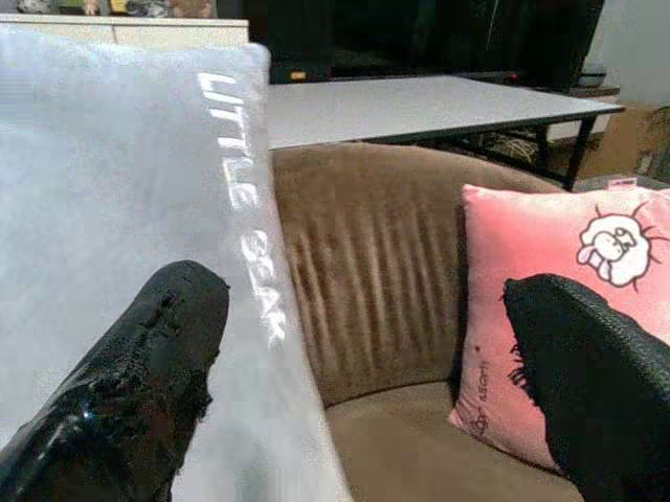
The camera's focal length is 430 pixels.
Between the point at [327, 149] and the grey pillow near [115, 209], the one lying at greater depth is the point at [327, 149].
The point at [148, 412] lies at roughly 2.6 inches from the camera.
In the depth comparison of the point at [586, 428] and the point at [27, 168], the closer one is the point at [586, 428].
The point at [46, 212] appears at a camera distance of 8.7 inches.
The camera sees the point at [177, 342] at a depth of 3.0 inches.
A straight line from the point at [46, 212] to the grey pillow near [115, 209] would be 1.3 inches long.
